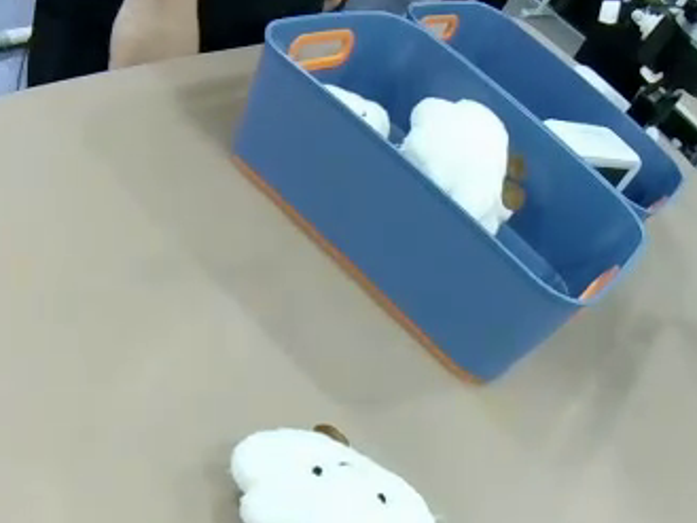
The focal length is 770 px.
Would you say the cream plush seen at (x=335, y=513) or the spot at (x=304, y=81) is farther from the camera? The spot at (x=304, y=81).
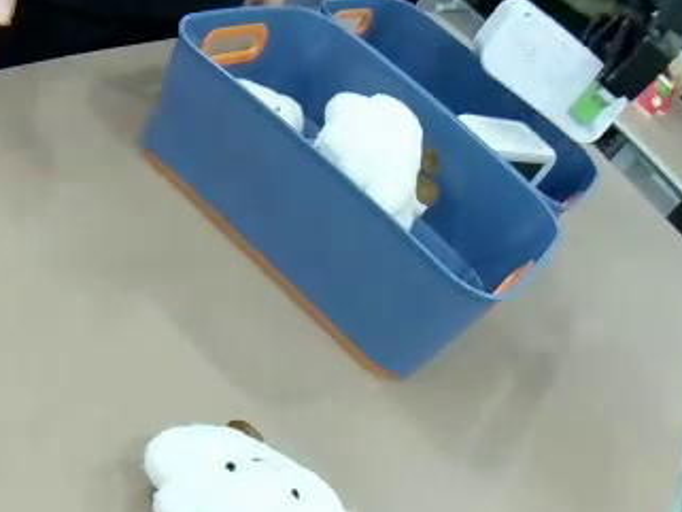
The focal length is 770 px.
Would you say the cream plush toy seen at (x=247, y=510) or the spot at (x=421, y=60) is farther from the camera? The spot at (x=421, y=60).
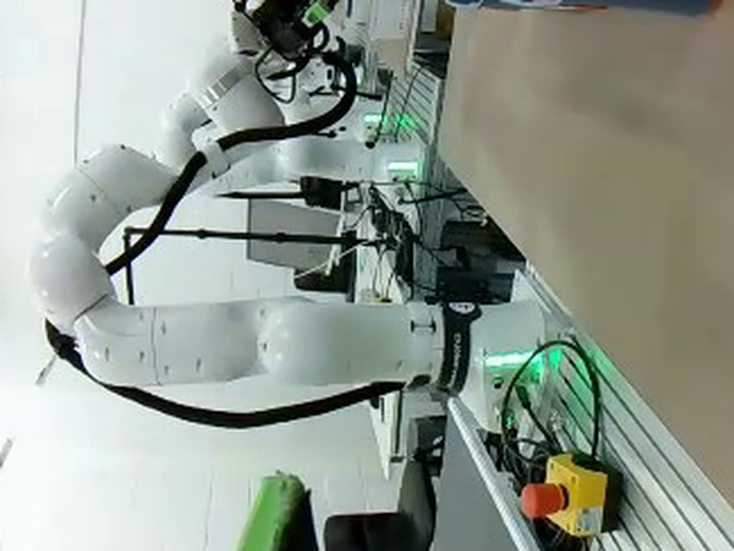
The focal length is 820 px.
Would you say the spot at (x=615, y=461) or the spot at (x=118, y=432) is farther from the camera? The spot at (x=118, y=432).
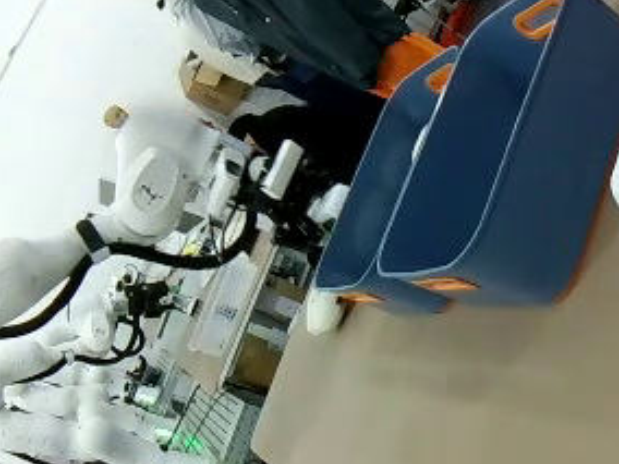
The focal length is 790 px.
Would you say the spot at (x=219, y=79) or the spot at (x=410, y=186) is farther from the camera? The spot at (x=219, y=79).
